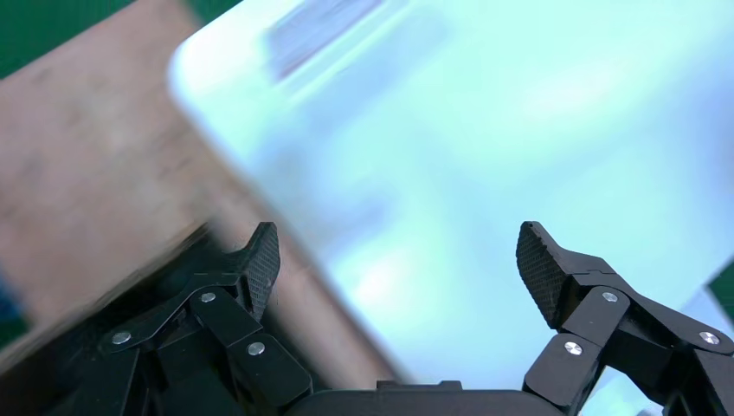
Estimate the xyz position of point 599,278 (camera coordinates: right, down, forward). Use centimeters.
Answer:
(7.1, 2.0, 11.4)

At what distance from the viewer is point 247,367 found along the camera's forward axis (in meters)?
0.081

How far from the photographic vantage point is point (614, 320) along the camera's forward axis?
94 millimetres

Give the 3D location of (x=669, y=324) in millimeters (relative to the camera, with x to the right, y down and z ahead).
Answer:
(76, 28, 94)

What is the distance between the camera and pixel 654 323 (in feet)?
0.318

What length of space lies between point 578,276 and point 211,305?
109mm

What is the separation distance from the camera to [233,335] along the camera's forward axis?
3.56 inches

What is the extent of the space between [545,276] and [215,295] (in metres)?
0.109

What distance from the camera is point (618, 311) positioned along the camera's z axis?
98 mm

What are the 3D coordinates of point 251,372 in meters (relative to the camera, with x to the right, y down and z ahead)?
(-0.025, 0.034, 0.080)

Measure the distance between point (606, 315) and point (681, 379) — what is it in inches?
0.79

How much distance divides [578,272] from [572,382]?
5.1cm

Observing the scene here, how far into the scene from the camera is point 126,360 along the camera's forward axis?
0.085 m

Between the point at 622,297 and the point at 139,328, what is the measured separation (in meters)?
0.130

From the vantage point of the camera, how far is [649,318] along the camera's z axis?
0.323 ft

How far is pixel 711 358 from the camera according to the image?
84 mm

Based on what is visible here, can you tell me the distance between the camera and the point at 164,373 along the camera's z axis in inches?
3.78
